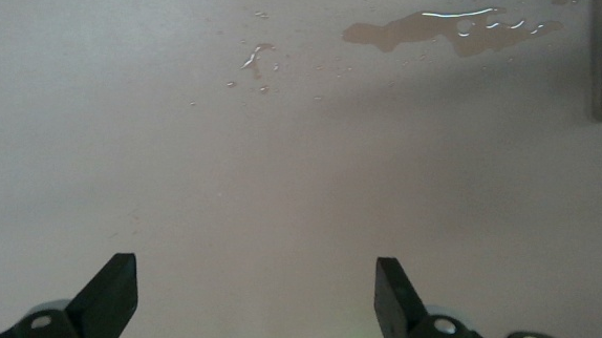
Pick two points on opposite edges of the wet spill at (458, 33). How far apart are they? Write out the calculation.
Physical span ≈ 27.2 cm
Edges: (344, 40), (558, 27)
Apparent span = √((558 − 344)² + (40 − 27)²) = 214 px
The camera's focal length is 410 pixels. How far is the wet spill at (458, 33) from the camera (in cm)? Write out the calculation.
Depth = focal length × physical span ÷ apparent span = 410 × 27.2 ÷ 214 = 52.1 cm
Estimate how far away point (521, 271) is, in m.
0.608
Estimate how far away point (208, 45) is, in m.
0.516
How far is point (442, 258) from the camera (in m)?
0.603
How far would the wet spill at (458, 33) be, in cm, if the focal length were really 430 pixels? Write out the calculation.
Depth = focal length × physical span ÷ apparent span = 430 × 27.2 ÷ 214 = 54.7 cm
